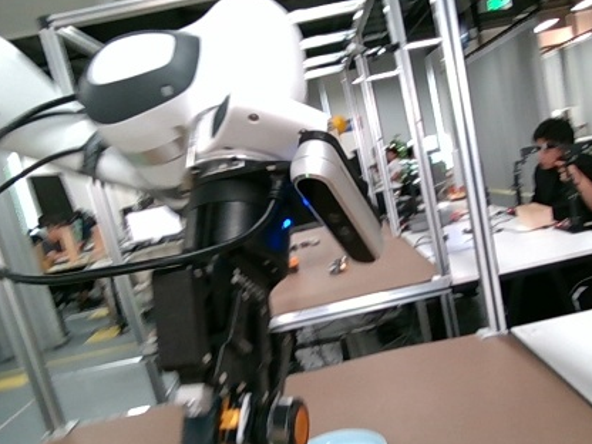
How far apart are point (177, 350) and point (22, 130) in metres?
0.284

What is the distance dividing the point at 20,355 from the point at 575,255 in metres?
1.889

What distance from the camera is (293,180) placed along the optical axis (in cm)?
36.4

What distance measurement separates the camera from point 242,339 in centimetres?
37.0

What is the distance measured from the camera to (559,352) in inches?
46.07

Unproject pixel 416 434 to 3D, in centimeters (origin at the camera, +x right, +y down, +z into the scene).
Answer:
(22.2, 39.5, 97.5)

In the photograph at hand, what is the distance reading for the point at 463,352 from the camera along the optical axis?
1.305 metres

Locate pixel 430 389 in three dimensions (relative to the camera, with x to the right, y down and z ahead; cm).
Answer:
(29.0, 36.2, 114.3)

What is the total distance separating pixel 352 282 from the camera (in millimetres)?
2348

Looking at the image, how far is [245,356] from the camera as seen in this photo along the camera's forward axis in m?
0.372

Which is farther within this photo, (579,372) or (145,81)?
(579,372)

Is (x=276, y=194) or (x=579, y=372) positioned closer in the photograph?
(x=276, y=194)

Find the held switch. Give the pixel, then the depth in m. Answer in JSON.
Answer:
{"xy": [273, 427], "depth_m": 0.376}

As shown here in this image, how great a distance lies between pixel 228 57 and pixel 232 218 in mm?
120

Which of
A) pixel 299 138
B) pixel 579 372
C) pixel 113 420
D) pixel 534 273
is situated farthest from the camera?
pixel 534 273

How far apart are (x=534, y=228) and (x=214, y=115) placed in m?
2.582

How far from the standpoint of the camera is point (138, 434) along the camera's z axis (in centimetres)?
127.9

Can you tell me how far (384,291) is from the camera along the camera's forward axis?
6.845 ft
